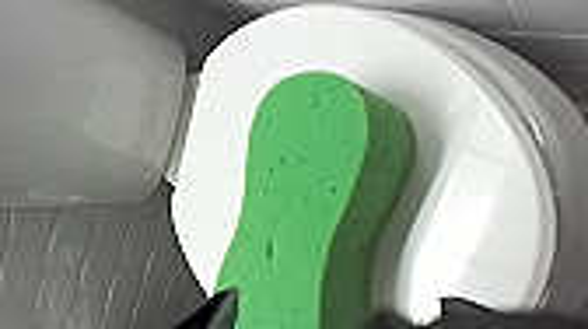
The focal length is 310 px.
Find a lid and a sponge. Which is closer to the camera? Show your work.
Lid: pixel (463, 176), depth ≈ 19.0 cm
Sponge: pixel (306, 201), depth ≈ 21.8 cm
Compare the depths: 19.0 < 21.8
Closer to the camera: lid
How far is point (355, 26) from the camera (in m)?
0.260
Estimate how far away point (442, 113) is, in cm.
20.4
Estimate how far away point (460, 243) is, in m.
0.186
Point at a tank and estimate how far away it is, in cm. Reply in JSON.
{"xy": [78, 96], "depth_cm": 47.4}
